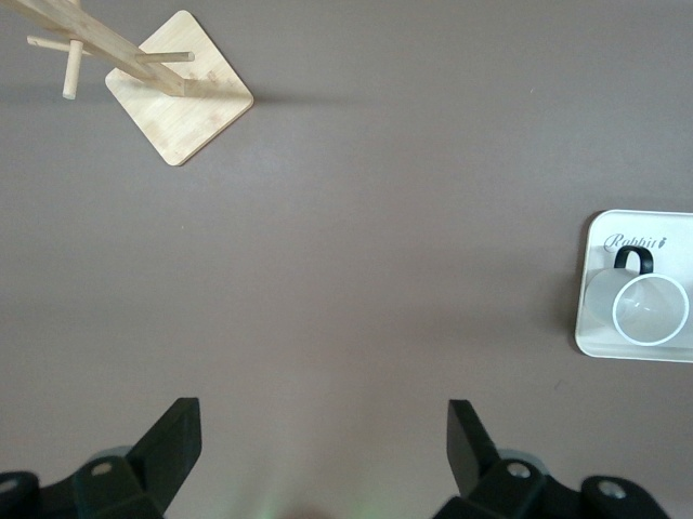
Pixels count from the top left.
- Guess how far the spot at (465, 341) is from the lens. Report lengths in cm. Use a full sentence.
- From the look of it, the spot at (465, 341) is 64.3cm from the camera.
- I'd like the distance from the camera to the spot at (120, 78). Report lengths in cm. Use a full sentence.
- From the viewpoint of this photo, the spot at (120, 78) is 60.0cm away.
- From the spot at (69, 107), how far is the spot at (120, 78)? Report lengths in cm. Tell me briefly.
- Straight-line distance, the spot at (69, 107) to the spot at (120, 78): 9.6cm.
- Estimate the distance between the camera and the spot at (250, 347). Report lengths in cm. Use a full sentence.
- The spot at (250, 347) sits 66.0cm from the camera.
